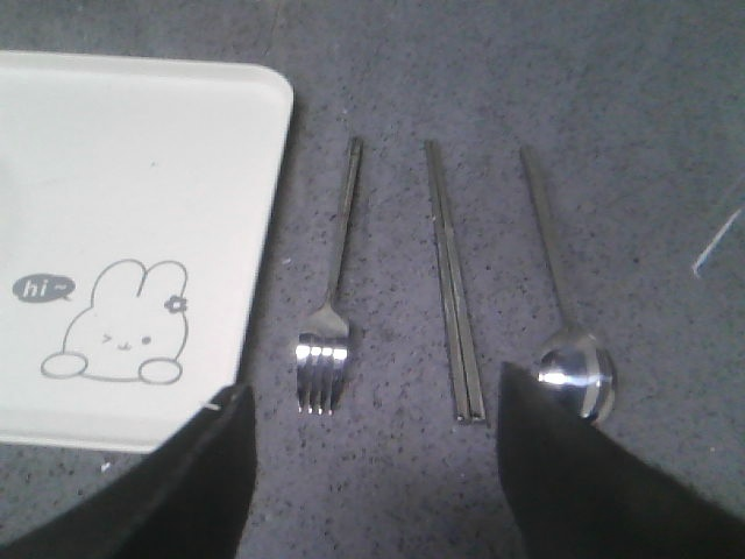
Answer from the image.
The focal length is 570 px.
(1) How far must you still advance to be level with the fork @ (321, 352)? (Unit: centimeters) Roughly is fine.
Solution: Around 15 centimeters to go.
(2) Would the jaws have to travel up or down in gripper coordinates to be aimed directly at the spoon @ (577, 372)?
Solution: You'd move down.
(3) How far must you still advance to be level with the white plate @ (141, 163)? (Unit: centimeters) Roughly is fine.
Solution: Around 26 centimeters to go.
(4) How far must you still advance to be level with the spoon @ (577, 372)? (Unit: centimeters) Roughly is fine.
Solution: Around 15 centimeters to go.
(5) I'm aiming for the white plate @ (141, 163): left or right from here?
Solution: Should be left.
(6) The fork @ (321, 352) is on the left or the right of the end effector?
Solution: Left, that's it.
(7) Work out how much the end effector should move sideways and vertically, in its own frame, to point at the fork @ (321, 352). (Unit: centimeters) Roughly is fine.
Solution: Go 3 centimeters left and 7 centimeters down.
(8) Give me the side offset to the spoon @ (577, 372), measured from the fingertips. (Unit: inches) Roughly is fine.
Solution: 4 inches right or so.
